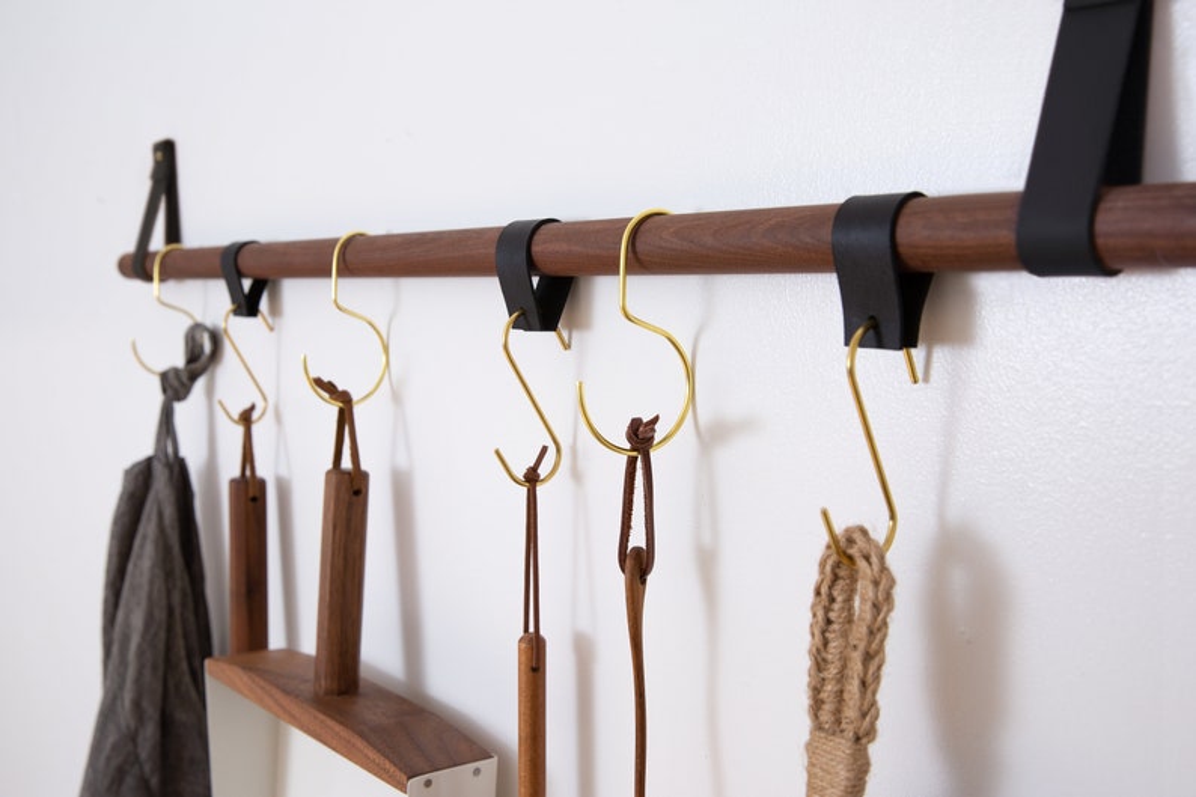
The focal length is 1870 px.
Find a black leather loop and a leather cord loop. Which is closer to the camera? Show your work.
Black leather loop: pixel (875, 273), depth ≈ 60.6 cm
Leather cord loop: pixel (532, 561), depth ≈ 77.4 cm
Comparison: 60.6 < 77.4
Closer to the camera: black leather loop
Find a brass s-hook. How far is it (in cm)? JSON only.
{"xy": [871, 442], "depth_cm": 61.5}
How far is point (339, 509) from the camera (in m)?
0.857
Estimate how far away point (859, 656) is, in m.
0.616
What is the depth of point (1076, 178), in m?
0.565
